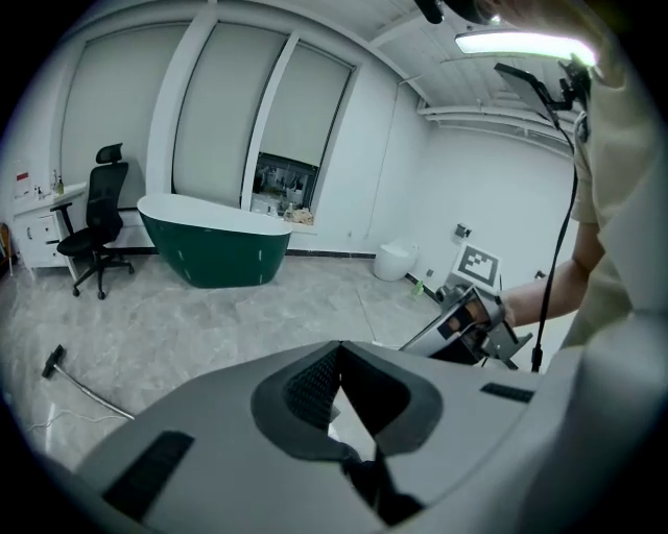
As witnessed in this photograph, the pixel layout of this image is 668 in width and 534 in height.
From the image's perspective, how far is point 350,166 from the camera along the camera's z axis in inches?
68.90

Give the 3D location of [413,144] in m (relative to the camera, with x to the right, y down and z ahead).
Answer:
(1.148, -1.852, 1.912)

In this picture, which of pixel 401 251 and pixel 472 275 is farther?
pixel 401 251

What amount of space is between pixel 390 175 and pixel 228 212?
2.13 meters

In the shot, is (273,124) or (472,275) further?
(273,124)

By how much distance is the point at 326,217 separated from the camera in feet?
6.49

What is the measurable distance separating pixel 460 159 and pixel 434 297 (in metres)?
2.04

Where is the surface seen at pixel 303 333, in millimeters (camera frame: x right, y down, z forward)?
(-252, 486, 1074)

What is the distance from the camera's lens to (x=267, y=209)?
176.0 cm

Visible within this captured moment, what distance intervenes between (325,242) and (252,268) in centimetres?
115.7

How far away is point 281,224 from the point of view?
1465mm

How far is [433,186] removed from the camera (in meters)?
2.00

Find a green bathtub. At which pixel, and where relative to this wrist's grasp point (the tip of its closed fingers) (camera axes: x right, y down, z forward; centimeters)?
[215, 245], offset (-85.2, -19.4, 81.4)

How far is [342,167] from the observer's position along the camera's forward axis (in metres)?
1.72

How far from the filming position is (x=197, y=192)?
49.56 inches

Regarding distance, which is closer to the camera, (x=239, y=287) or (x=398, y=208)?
(x=239, y=287)

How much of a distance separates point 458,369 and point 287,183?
2116 millimetres

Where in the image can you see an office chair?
[94, 224]

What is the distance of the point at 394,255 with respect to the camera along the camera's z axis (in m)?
1.96
